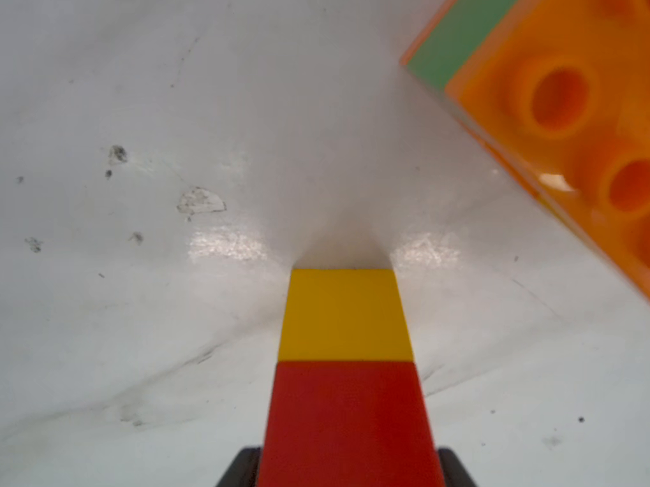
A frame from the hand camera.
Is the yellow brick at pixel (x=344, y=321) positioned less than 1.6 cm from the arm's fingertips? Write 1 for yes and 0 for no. 0
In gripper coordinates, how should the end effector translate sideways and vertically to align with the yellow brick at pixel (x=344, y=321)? left by 0.1 cm, up by 2.3 cm
